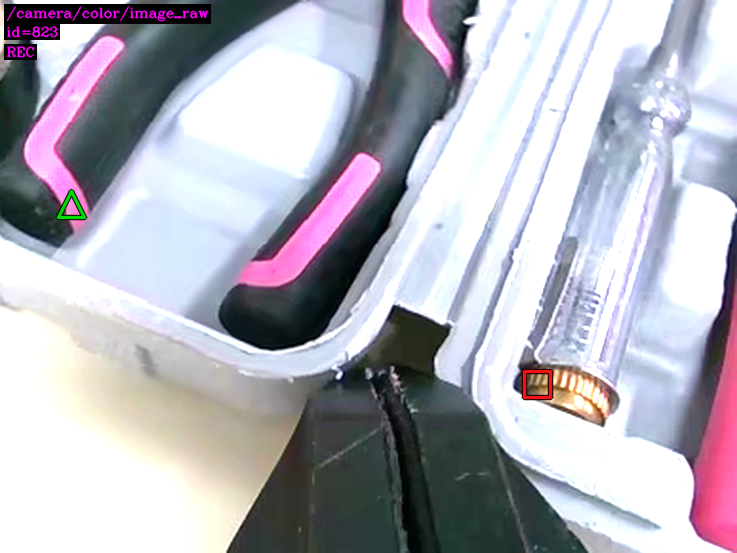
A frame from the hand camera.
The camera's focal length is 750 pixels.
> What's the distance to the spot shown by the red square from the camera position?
0.103 m
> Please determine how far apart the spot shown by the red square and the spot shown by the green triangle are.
0.072 m
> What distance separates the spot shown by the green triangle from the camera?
0.110 m
